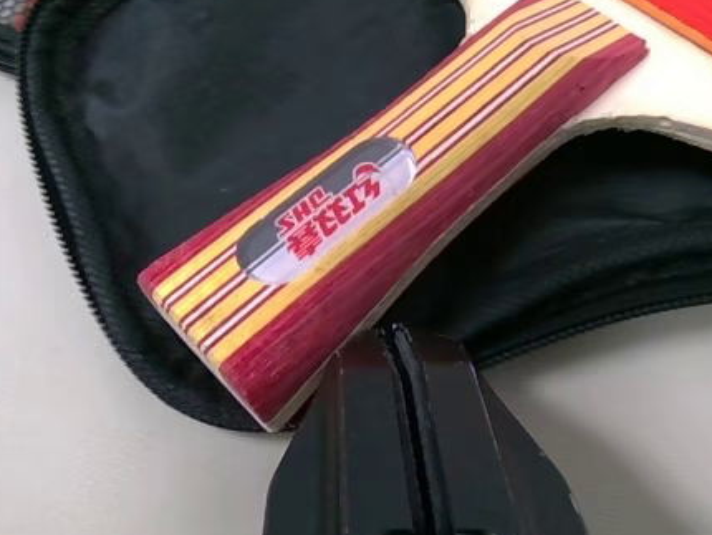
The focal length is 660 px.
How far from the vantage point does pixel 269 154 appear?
126mm

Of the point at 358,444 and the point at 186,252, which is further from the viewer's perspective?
the point at 186,252

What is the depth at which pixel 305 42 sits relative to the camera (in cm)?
14.4

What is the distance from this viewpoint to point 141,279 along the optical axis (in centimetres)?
10.3

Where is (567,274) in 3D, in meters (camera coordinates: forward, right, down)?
(0.106, 0.034, 0.001)

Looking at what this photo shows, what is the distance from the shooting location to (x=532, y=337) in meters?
0.105

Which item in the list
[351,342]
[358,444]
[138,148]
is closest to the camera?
[358,444]

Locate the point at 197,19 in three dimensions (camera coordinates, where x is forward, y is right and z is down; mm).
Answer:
(152, -37, -58)

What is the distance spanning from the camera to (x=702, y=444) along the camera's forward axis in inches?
4.31

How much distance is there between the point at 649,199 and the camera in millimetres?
115

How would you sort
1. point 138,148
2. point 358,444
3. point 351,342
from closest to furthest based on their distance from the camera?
point 358,444 → point 351,342 → point 138,148

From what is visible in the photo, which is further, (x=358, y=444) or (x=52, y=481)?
(x=52, y=481)

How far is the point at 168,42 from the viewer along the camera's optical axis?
5.89 inches

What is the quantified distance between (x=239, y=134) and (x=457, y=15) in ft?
0.189

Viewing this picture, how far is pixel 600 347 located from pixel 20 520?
0.347ft

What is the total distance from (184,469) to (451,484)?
0.064 m

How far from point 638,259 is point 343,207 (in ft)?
0.156

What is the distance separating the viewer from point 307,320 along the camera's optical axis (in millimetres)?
97

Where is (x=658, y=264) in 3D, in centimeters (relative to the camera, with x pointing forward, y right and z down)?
(10.9, 4.9, -0.1)

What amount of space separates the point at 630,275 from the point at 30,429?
10.8 cm

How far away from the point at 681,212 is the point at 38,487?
0.401 ft

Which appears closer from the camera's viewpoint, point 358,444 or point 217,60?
point 358,444

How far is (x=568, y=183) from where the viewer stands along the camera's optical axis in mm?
117
